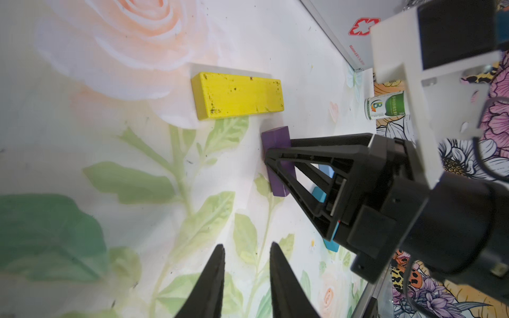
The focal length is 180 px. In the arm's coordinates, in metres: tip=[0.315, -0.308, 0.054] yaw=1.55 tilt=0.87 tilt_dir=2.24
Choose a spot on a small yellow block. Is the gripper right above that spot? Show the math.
Small yellow block: at (227, 95)
Going straight down, the gripper lands at: (205, 230)
Error right in the image: about 0.010 m
Error up in the image: about 0.092 m
Image right, in the arm's axes = (cos(yaw), sin(yaw)) = (cos(1.55), sin(1.55)) = (0.021, 1.000)
Image up, in the arm's axes = (-sin(yaw), cos(yaw)) = (-1.000, 0.021)
Move = error right * image right + error up * image up = 0.010 * (0.021, 1.000) + 0.092 * (-1.000, 0.021) = (-0.092, 0.012) m
New position = tip + move = (0.315, -0.308) + (-0.092, 0.012) = (0.223, -0.296) m
Length of the move = sqrt((-0.092)^2 + 0.012^2) = 0.093 m
Lined up (within 0.02 m)? 0.093 >= 0.02, so no
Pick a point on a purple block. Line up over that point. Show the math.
Purple block: at (274, 137)
Going straight down, the gripper lands at: (205, 230)
Error right in the image: about 0.065 m
Error up in the image: about 0.068 m
Image right, in the arm's axes = (cos(yaw), sin(yaw)) = (cos(1.55), sin(1.55)) = (0.021, 1.000)
Image up, in the arm's axes = (-sin(yaw), cos(yaw)) = (-1.000, 0.021)
Move = error right * image right + error up * image up = 0.065 * (0.021, 1.000) + 0.068 * (-1.000, 0.021) = (-0.067, 0.066) m
New position = tip + move = (0.315, -0.308) + (-0.067, 0.066) = (0.248, -0.242) m
Length of the move = sqrt((-0.067)^2 + 0.066^2) = 0.094 m
Lined up already (within 0.02 m)? 0.094 >= 0.02, so no
